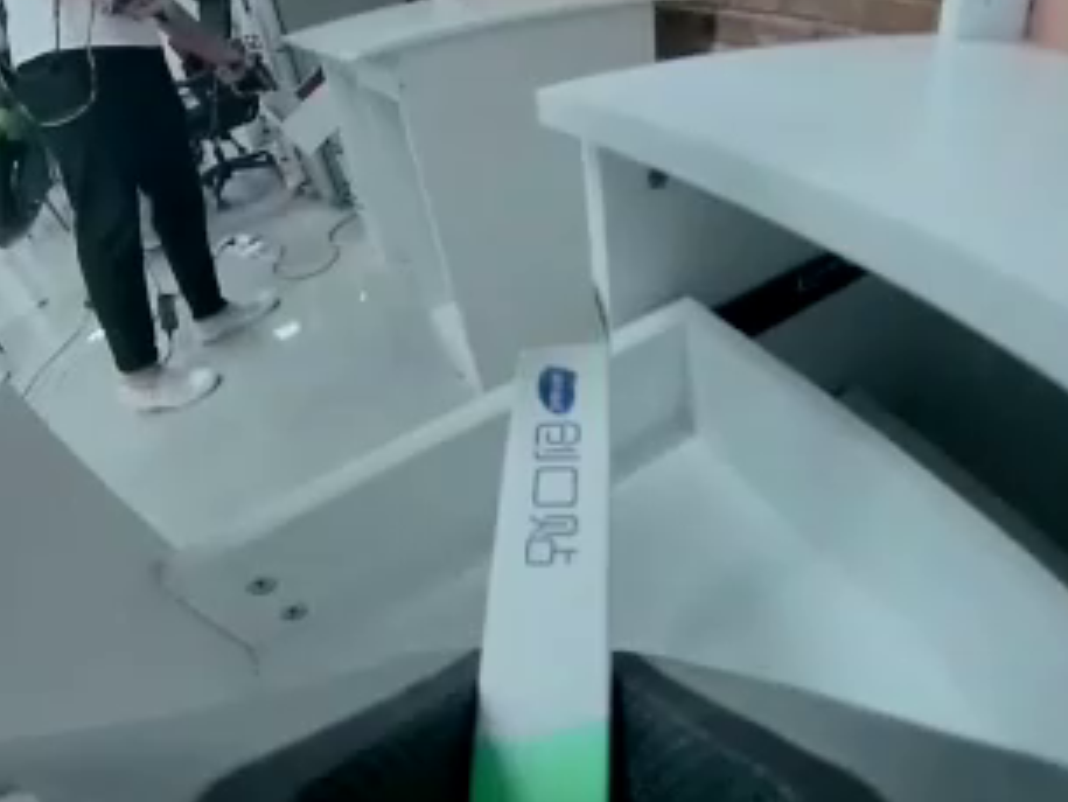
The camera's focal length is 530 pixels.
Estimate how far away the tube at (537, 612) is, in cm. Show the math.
True size ≈ 2.4 cm
Edges: (484, 611), (607, 615)
Size in the image = √((607 − 484)² + (615 − 611)²) = 123 px
Distance from the camera = focal length × true size / size in the image = 530 × 2.4 / 123 = 10.3 cm
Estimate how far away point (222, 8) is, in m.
2.055
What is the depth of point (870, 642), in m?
0.220
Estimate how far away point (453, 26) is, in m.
0.655
